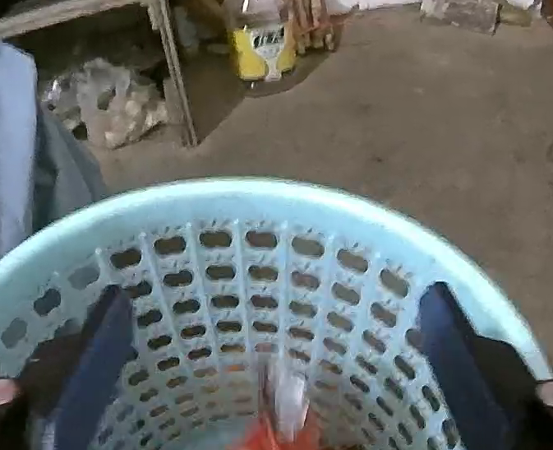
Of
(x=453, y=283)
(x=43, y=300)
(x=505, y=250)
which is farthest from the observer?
(x=505, y=250)

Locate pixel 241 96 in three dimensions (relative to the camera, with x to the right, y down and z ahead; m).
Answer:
(-0.087, -0.313, 1.214)

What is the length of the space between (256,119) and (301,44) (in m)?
0.255

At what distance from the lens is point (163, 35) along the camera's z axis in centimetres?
91.4

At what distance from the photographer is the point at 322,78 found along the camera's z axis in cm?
124.1

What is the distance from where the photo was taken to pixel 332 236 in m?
0.241

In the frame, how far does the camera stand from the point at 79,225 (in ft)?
0.737

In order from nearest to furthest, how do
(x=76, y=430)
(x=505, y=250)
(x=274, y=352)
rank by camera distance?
(x=76, y=430), (x=274, y=352), (x=505, y=250)

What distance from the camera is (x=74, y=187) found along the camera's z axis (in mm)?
435

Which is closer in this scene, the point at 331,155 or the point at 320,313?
the point at 320,313

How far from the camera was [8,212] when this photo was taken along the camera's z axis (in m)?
0.315

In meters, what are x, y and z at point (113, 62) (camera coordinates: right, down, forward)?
(-0.377, -0.367, 1.087)

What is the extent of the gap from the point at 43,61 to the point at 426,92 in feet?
3.065

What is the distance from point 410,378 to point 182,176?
2.796 ft

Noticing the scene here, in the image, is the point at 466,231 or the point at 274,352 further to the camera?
the point at 466,231

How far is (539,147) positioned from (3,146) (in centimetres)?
103.9

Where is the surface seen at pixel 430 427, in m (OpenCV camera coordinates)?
(0.080, 0.108, 0.244)

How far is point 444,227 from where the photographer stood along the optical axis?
89.1 cm

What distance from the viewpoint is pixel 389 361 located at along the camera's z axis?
0.263 m

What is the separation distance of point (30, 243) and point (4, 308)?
33mm

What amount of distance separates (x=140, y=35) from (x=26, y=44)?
0.279m

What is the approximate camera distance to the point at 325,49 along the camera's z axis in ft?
4.388

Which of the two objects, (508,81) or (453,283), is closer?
(453,283)
